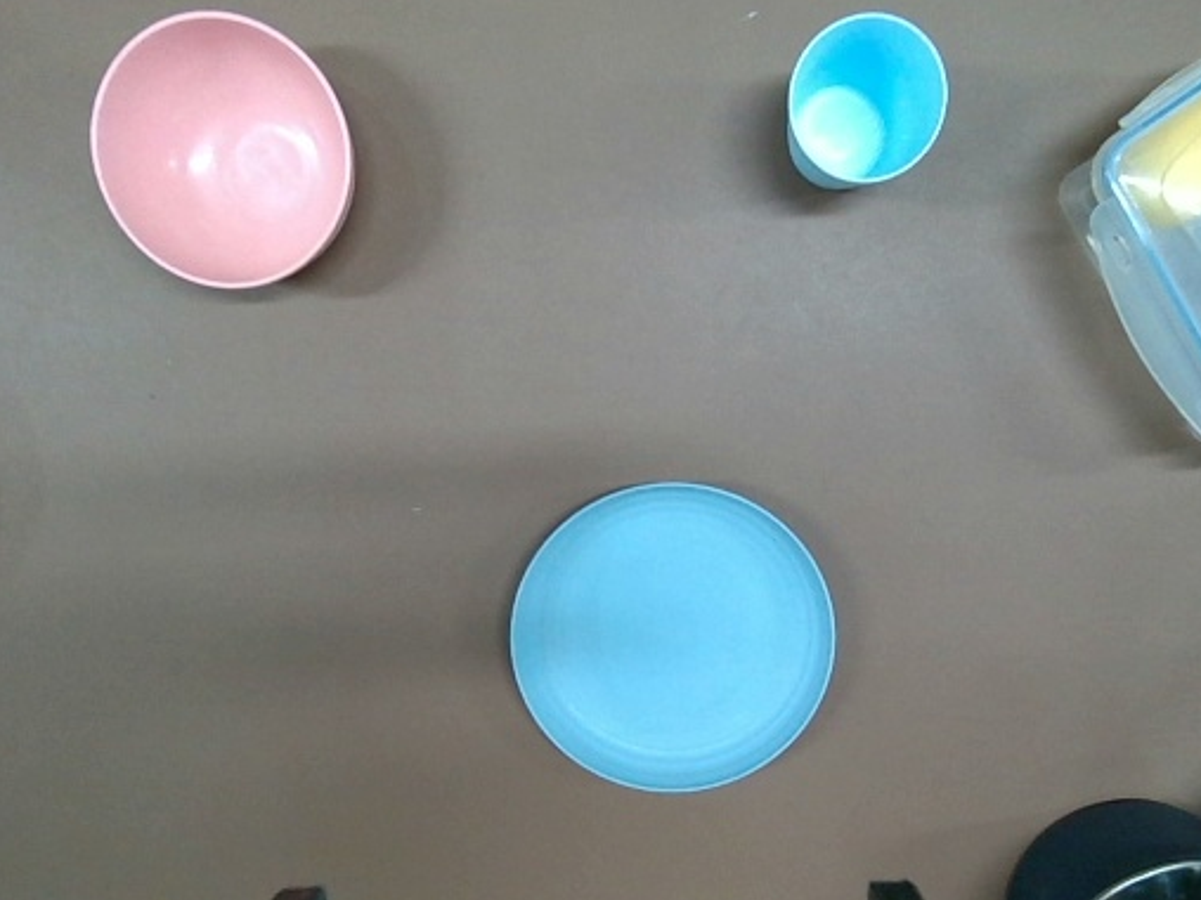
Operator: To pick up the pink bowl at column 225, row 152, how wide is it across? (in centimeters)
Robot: 13.4 centimeters
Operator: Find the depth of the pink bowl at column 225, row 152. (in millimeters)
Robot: 513 millimeters
